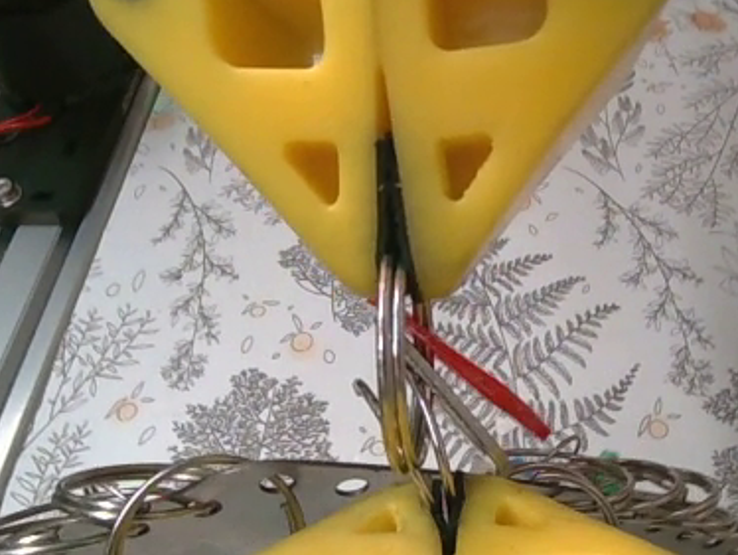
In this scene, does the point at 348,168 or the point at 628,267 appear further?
the point at 628,267

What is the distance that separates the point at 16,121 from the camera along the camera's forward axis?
0.399m

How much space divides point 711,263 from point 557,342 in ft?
0.268

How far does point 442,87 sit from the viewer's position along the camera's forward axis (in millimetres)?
65

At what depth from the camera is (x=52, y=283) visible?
35.7 cm

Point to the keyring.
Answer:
(395, 356)

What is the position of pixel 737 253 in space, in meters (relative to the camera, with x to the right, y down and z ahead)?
(0.163, -0.010, 0.329)

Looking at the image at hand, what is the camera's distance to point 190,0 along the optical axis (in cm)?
6.6

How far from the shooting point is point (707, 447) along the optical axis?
0.910 ft

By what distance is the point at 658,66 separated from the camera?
41.0cm

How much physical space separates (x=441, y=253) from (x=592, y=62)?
2.2cm

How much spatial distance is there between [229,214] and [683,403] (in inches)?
8.57

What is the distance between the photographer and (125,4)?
67 millimetres

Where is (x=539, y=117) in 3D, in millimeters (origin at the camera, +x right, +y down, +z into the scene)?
(15, -14, 64)

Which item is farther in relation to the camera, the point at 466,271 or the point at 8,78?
the point at 8,78

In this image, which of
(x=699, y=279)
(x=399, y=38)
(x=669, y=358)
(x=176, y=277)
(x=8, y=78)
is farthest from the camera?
(x=8, y=78)

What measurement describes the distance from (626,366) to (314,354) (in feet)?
0.410

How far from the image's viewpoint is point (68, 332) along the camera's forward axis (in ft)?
1.106
